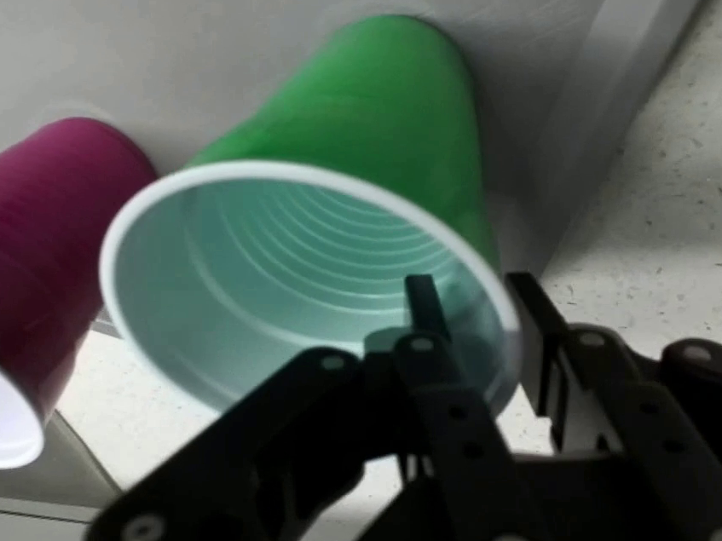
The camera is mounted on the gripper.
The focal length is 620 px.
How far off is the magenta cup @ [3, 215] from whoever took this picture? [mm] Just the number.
204
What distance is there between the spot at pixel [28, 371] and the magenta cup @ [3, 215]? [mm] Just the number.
54
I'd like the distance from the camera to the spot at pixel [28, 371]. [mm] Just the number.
186
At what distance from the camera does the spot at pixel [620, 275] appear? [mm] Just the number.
259
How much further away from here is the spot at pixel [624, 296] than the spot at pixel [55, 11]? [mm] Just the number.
37
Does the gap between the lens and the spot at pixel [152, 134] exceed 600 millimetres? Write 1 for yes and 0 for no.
0
